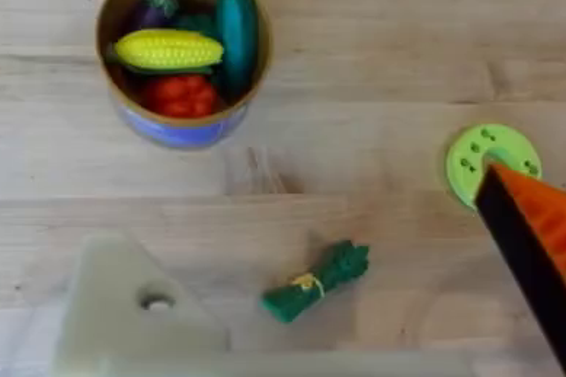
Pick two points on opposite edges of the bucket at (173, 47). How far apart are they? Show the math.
Real size ≈ 14.1 cm
Opposite edges: (101, 12), (256, 89)
Apparent size = √((256 - 101)² + (89 - 12)²) = 173 px
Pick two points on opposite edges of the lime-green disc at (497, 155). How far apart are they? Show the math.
Real size ≈ 9.0 cm
Opposite edges: (448, 179), (528, 142)
Apparent size = √((528 - 448)² + (179 - 142)²) = 88 px
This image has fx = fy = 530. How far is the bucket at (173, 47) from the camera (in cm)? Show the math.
Depth = focal length × real size / apparent size = 530 × 14.1 / 173 = 43.2 cm
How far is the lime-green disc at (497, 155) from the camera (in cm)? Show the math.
Depth = focal length × real size / apparent size = 530 × 9.0 / 88 = 54.2 cm
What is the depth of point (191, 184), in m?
0.489
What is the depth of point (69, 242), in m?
0.462
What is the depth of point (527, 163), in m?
0.515
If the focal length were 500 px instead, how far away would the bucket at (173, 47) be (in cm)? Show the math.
Depth = focal length × real size / apparent size = 500 × 14.1 / 173 = 40.8 cm
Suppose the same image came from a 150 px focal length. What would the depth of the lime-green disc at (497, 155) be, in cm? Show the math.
Depth = focal length × real size / apparent size = 150 × 9.0 / 88 = 15.3 cm
